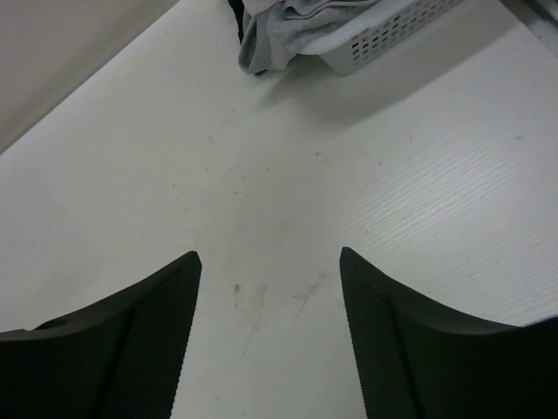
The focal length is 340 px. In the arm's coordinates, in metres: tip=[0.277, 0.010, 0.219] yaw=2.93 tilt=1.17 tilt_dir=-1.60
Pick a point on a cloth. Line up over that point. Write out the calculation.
Cloth: at (277, 32)
Where the gripper would land: (362, 282)
Offset right in the image: about -0.030 m
Offset up in the image: about 0.200 m
Image right, in the arm's axes = (cos(yaw), sin(yaw)) = (cos(2.93), sin(2.93)) = (-0.978, 0.210)
Image up, in the arm's axes = (-sin(yaw), cos(yaw)) = (-0.210, -0.978)
Move = offset right * image right + offset up * image up = -0.030 * (-0.978, 0.210) + 0.200 * (-0.210, -0.978) = (-0.013, -0.202) m
New position = tip + move = (0.277, 0.010) + (-0.013, -0.202) = (0.264, -0.192) m
Length of the move = sqrt((-0.013)^2 + (-0.202)^2) = 0.202 m
Lined up before moving (within 0.02 m)? 0.202 >= 0.02, so no
